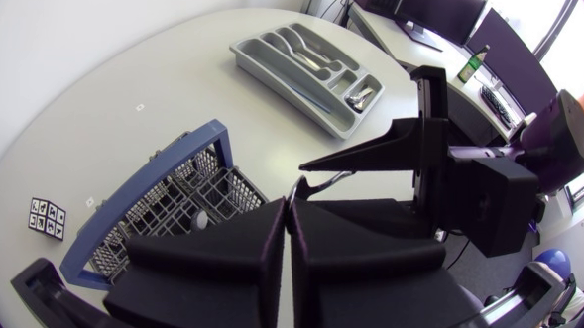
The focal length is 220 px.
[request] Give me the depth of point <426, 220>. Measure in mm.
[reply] Somewhere near 131 mm.
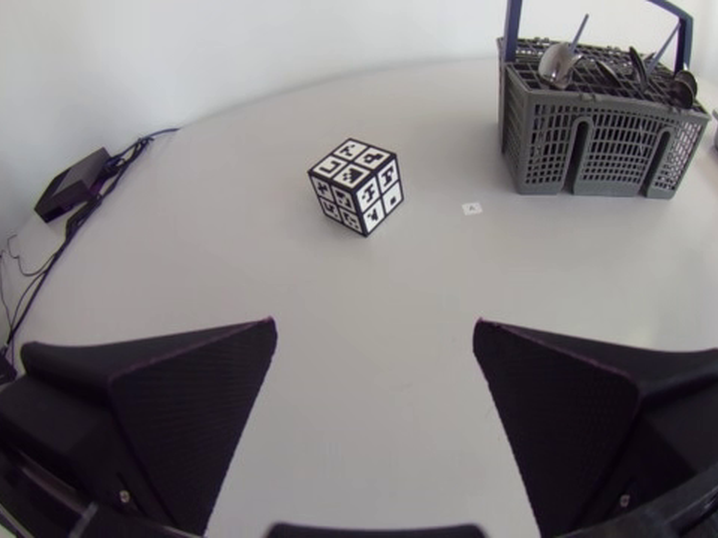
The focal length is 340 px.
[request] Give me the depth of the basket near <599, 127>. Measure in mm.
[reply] Somewhere near 223 mm.
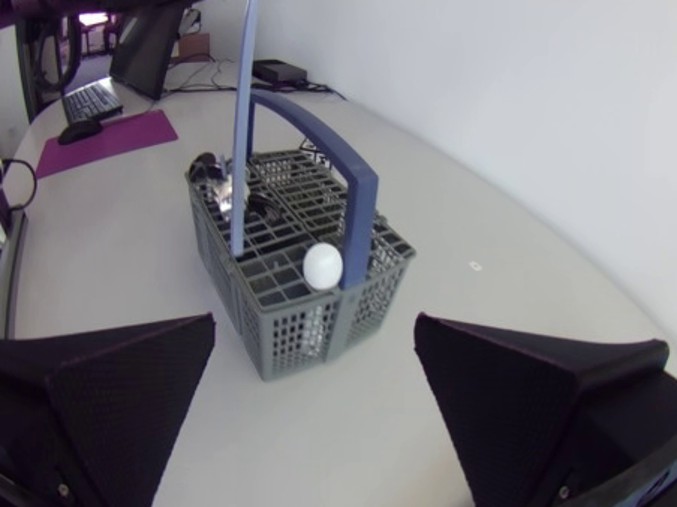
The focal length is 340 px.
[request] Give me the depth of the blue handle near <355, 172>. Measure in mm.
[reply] Somewhere near 197 mm.
